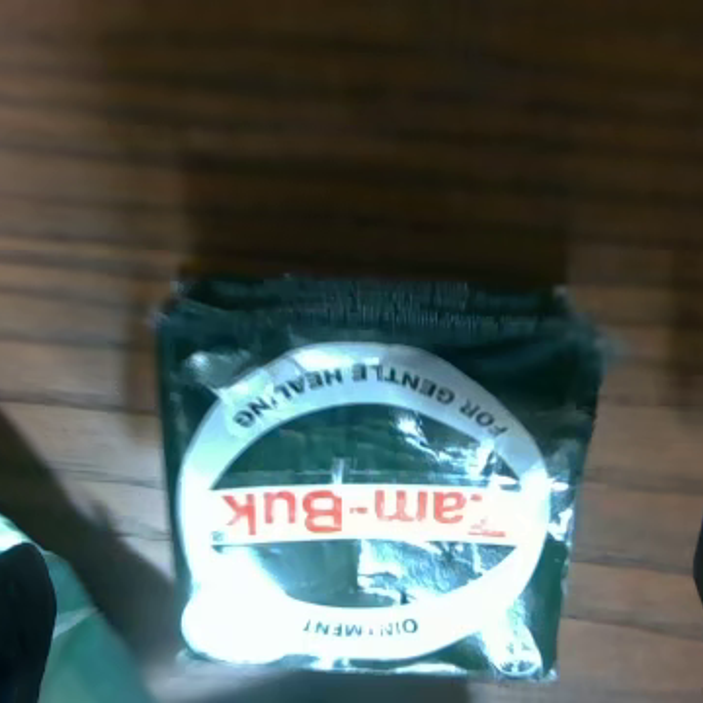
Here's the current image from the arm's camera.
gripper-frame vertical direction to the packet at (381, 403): up
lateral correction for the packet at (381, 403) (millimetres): right: 4
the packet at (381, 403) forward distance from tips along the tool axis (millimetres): 8
